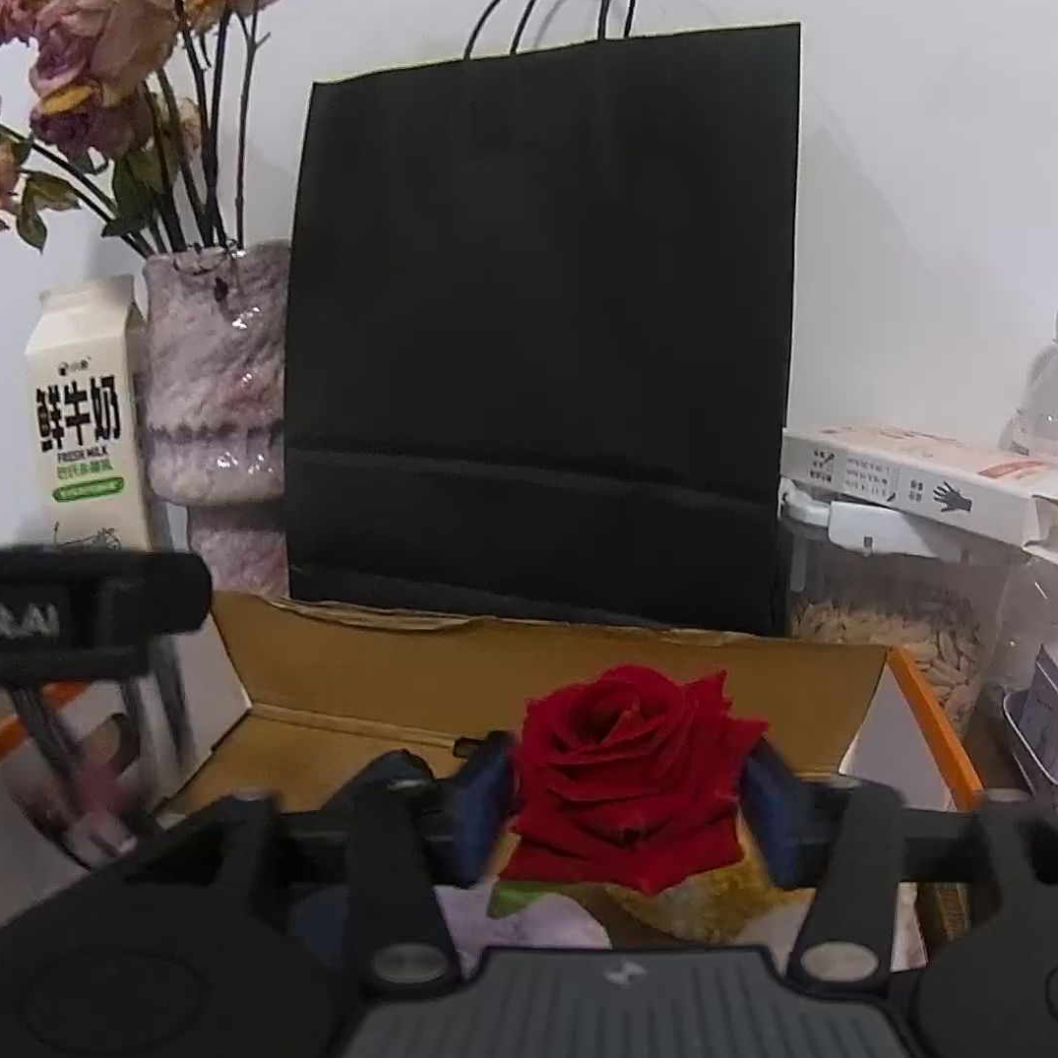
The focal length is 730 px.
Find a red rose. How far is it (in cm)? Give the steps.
Pixel: (628, 760)
Edges: (626, 886), (647, 668)
Apparent size = sqrt((647 - 626)^2 + (886 - 668)^2) = 219 px
Physical size ≈ 3.8 cm
Depth = focal length * physical size / apparent size = 730 * 3.8 / 219 = 12.7 cm
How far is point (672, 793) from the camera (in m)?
0.117
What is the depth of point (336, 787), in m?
0.292
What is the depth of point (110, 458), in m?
0.352
